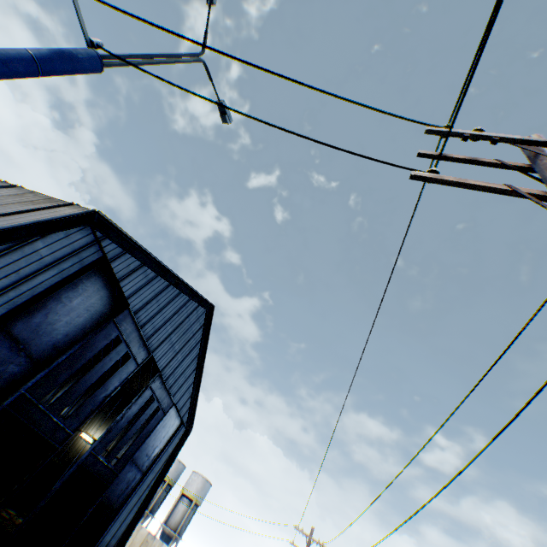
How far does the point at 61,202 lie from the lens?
12.4 m

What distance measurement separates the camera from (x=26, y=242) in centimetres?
1016

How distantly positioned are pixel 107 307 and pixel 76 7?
47.6 feet

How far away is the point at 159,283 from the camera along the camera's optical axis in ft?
55.9

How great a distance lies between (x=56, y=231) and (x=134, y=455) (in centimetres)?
1768

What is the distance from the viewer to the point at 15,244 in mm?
9875

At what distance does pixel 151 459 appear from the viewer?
2222 centimetres

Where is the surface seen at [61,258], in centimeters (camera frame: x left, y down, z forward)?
(885, -63, 1144)

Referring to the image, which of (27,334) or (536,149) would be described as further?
(27,334)

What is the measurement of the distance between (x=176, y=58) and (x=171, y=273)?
14811 millimetres

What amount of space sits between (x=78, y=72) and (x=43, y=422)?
1584 centimetres

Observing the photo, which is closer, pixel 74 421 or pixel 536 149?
pixel 536 149

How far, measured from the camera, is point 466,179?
2.68 meters

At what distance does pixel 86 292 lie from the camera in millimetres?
13414

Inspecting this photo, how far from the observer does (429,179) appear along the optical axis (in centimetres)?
275

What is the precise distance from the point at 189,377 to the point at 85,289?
1344 centimetres

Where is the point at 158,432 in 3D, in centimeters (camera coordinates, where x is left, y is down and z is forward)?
(923, 1280, 2197)

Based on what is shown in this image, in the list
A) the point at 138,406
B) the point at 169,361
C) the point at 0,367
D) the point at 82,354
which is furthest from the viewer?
the point at 169,361

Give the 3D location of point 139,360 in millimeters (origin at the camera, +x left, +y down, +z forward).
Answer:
(8452, 5481, 17281)

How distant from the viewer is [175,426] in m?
24.1

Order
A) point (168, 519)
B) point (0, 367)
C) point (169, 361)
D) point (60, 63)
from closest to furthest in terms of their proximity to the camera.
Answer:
point (60, 63) < point (0, 367) < point (169, 361) < point (168, 519)

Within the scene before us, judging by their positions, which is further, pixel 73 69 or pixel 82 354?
pixel 82 354

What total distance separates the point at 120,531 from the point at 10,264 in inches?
920
